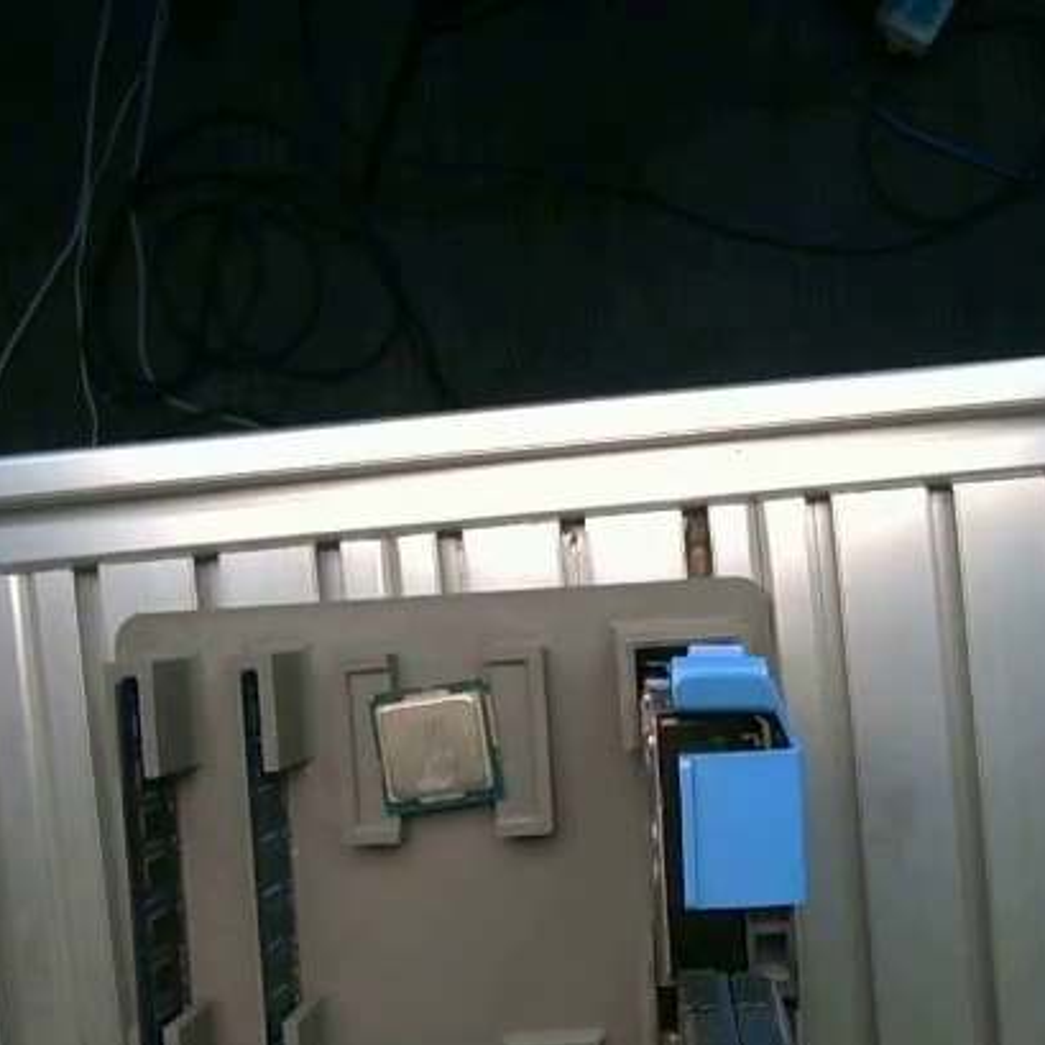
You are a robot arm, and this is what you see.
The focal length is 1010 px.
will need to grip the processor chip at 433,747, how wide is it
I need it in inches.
1.4 in.
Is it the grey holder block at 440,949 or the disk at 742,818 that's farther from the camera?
The grey holder block.
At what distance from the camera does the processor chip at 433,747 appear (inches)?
12.1 in.
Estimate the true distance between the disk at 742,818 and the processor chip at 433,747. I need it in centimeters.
16.2 cm.
